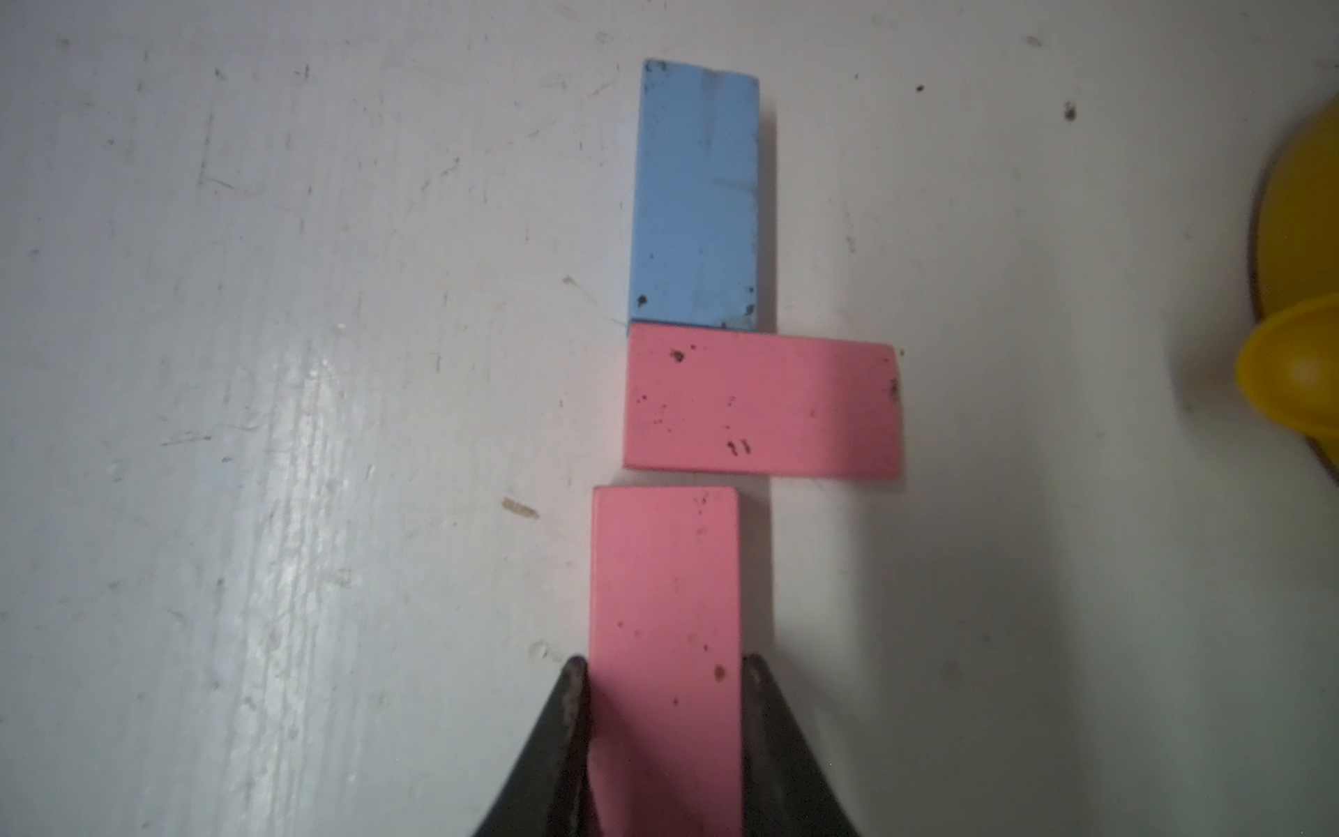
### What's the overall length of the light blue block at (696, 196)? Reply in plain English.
Around 5.9 centimeters, longest side.

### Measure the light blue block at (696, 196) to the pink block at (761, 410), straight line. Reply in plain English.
Around 4.7 centimeters, point to point.

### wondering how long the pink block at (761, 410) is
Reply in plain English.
Probably 6.0 centimeters.

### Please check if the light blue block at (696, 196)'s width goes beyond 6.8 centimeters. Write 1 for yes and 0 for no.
0

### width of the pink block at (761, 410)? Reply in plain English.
Close to 2.8 centimeters.

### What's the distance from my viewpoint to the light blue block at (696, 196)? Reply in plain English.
10.5 centimeters, roughly.

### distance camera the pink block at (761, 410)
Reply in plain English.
It's roughly 9.9 centimeters from the lens.

